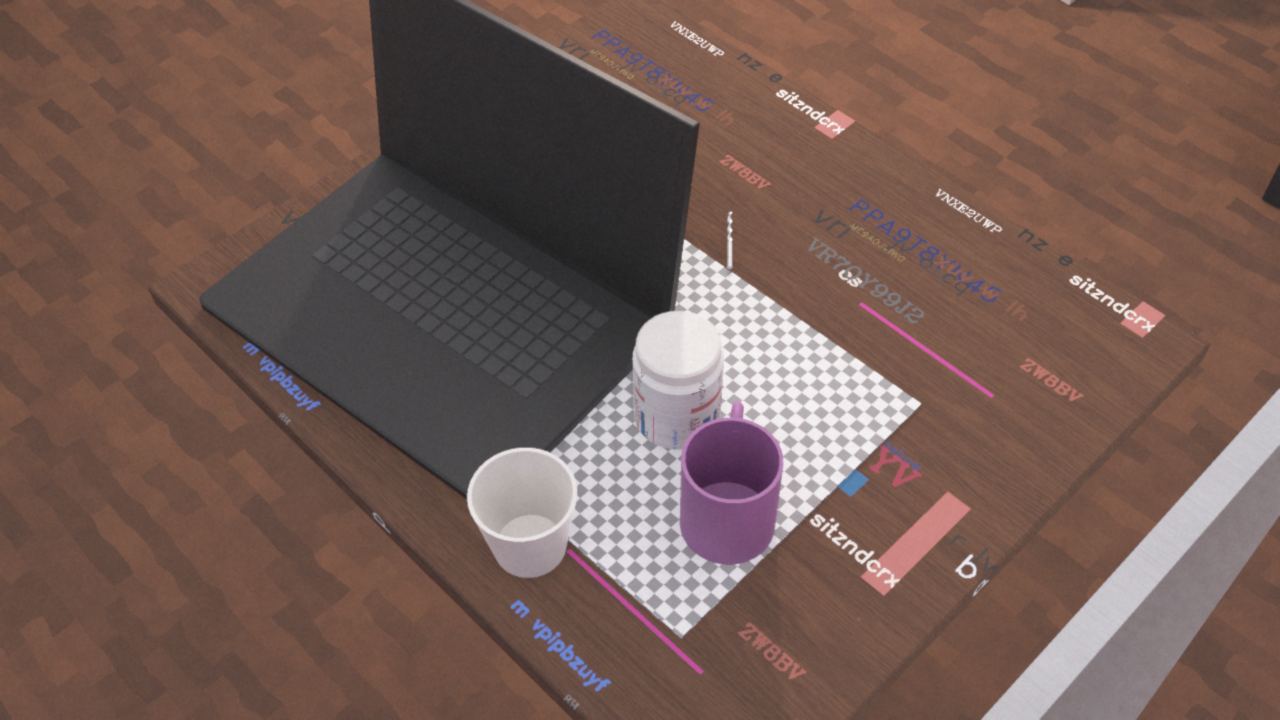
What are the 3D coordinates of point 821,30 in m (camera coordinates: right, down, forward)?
(0.351, -0.637, 2.624)

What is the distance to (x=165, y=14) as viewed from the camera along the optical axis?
8.771ft

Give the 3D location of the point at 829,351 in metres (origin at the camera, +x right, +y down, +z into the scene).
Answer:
(0.166, -0.007, 1.191)

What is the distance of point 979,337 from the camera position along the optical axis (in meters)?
1.201

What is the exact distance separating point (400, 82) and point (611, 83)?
267 mm

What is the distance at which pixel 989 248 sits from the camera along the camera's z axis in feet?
4.151

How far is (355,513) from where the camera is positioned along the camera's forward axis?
197.3 centimetres

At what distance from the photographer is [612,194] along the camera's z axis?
114.1 cm

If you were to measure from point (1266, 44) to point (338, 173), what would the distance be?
1.990 meters

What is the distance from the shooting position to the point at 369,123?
247.7 cm

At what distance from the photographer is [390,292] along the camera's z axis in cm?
122.0

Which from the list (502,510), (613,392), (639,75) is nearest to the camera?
(502,510)

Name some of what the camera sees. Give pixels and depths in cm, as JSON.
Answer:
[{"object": "laptop", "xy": [477, 244], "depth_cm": 125.5}, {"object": "jar", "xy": [676, 377], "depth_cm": 104.9}]

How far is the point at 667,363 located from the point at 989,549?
29.4 cm

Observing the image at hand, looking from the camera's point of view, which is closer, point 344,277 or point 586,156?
point 586,156

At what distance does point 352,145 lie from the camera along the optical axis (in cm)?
244.2

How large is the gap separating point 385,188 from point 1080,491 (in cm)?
117.5

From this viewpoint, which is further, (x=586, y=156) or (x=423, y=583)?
(x=423, y=583)
